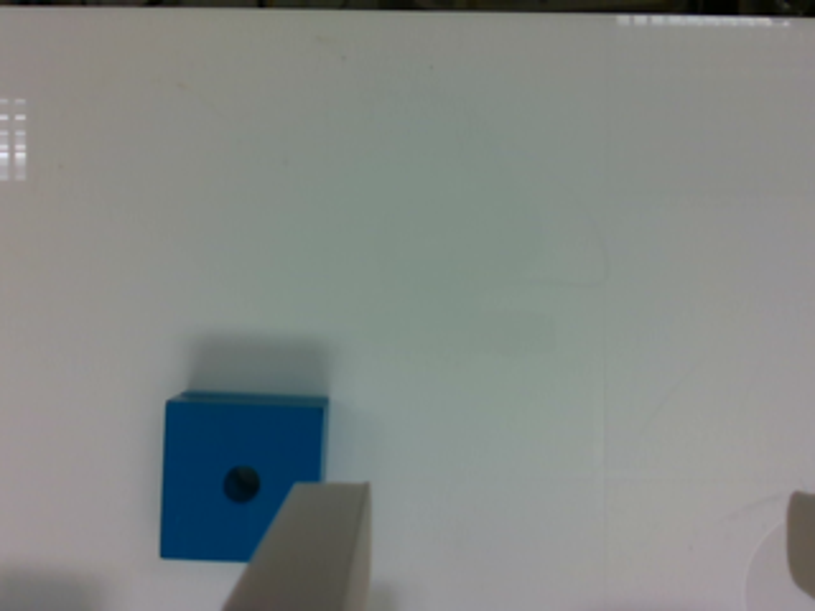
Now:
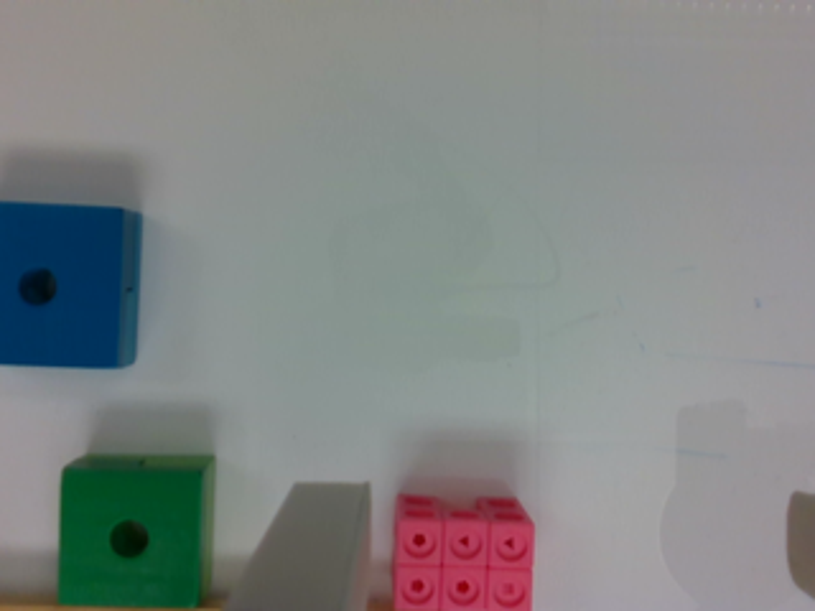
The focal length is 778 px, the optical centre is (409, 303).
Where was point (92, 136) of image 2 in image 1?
[283, 323]
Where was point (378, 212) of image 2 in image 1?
[558, 394]
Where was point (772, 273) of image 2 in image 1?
out of view
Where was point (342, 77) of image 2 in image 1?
[523, 263]
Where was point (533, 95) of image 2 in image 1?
[715, 278]
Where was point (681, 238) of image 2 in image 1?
out of view
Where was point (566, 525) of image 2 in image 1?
out of view
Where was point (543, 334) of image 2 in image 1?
[725, 517]
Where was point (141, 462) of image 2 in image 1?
out of view
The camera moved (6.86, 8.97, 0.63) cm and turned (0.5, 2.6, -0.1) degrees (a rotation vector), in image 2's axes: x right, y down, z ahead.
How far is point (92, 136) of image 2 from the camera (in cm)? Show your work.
Match in image 1: (283, 323)
Lens distortion: small
Without the rotation = (283, 323) rotated by (-0.5, -2.6, 0.1) degrees = (246, 330)
Disparity in y = 330 - 136 = 194 px
Pixels from centre = 330 - 303 = 27 px
Depth = (focal length · move down - pixels from centre · move ahead) / disparity = (778 · 8.97 - 27 · 0.63) / 194 = (6978.66 - 17.01) / 194 = 6961.65 / 194 = 35.9 cm
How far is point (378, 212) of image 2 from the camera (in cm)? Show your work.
Match in image 1: (558, 394)
Lens distortion: small
Without the rotation = (558, 394) rotated by (-0.5, -2.6, 0.1) degrees = (522, 400)
Disparity in y = 400 - 212 = 188 px
Pixels from centre = 400 - 303 = 97 px
Depth = (focal length · move down - pixels from centre · move ahead) / disparity = (778 · 8.97 - 97 · 0.63) / 188 = (6978.66 - 61.11) / 188 = 6917.55 / 188 = 36.8 cm
